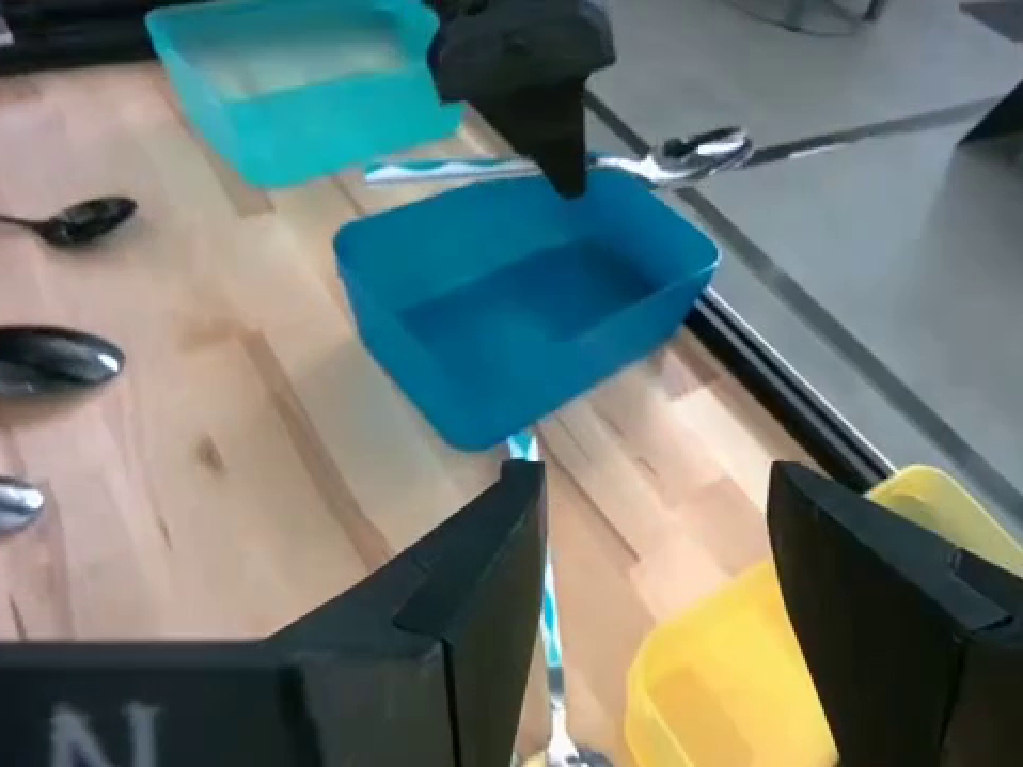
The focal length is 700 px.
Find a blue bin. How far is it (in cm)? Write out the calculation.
Location: (520, 287)
Edge pixels: (377, 361), (654, 195)
Span in pixels = √((654 − 377)² + (361 − 195)²) = 323 px
Real span ≈ 19.1 cm
Distance = focal length × real span ÷ span in pixels = 700 × 19.1 ÷ 323 = 41.4 cm
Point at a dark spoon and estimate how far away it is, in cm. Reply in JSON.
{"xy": [11, 362], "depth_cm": 32.5}
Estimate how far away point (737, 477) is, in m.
0.38
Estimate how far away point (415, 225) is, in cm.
38.0
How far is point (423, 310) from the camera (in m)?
0.41
